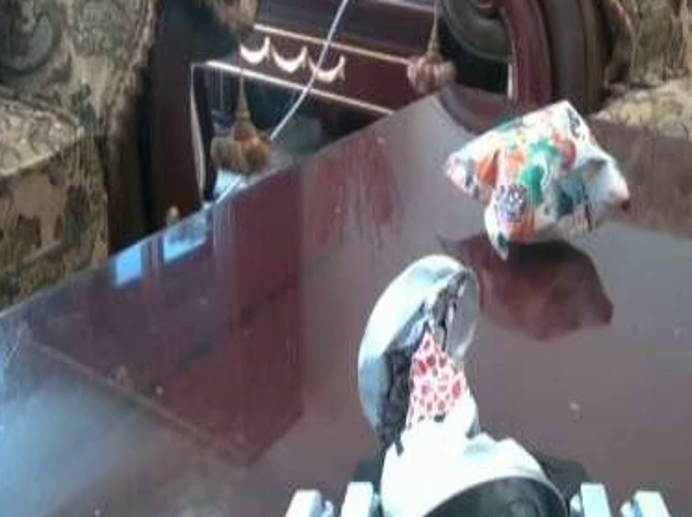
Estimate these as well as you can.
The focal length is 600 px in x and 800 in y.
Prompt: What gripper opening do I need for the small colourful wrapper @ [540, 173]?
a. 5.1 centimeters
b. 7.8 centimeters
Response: b. 7.8 centimeters

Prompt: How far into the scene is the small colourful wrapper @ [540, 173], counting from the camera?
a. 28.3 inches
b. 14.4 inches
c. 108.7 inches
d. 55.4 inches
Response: b. 14.4 inches

